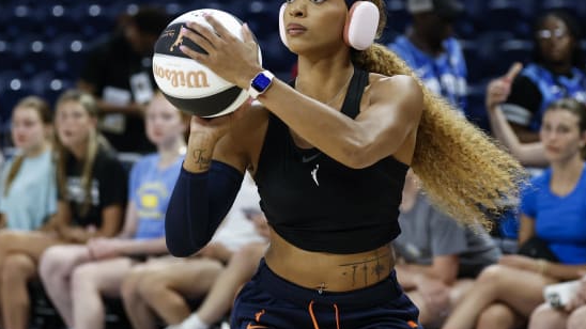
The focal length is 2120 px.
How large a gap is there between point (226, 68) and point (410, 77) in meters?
0.79

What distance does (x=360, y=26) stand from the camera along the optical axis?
5.28 m

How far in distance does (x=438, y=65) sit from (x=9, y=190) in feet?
8.19

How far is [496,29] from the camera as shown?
1629cm

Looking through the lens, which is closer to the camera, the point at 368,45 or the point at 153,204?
the point at 368,45

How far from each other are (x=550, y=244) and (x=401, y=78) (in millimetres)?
4180

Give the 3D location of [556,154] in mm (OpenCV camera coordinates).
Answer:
(1166, -45, 9398)

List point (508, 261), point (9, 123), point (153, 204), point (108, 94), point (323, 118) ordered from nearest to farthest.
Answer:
point (323, 118)
point (508, 261)
point (153, 204)
point (108, 94)
point (9, 123)

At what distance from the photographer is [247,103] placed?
17.6 ft

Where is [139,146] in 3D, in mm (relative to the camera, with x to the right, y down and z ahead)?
(-1002, -115, 13875)

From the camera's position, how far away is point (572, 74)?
37.3ft

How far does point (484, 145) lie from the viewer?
5.84 m

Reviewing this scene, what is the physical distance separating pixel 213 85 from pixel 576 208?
4481 millimetres

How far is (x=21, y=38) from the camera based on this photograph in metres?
20.5

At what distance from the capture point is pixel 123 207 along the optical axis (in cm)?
1135

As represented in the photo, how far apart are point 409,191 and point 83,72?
4.61m

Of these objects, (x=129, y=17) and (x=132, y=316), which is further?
(x=129, y=17)

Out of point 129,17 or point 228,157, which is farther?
point 129,17

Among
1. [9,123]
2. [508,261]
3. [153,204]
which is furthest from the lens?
[9,123]

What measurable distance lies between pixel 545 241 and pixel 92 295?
2345 mm

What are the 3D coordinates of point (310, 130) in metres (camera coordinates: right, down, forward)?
(0.04, -0.08, 4.79)

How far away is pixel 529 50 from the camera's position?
1461 cm

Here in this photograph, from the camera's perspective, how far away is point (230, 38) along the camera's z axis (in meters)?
4.81
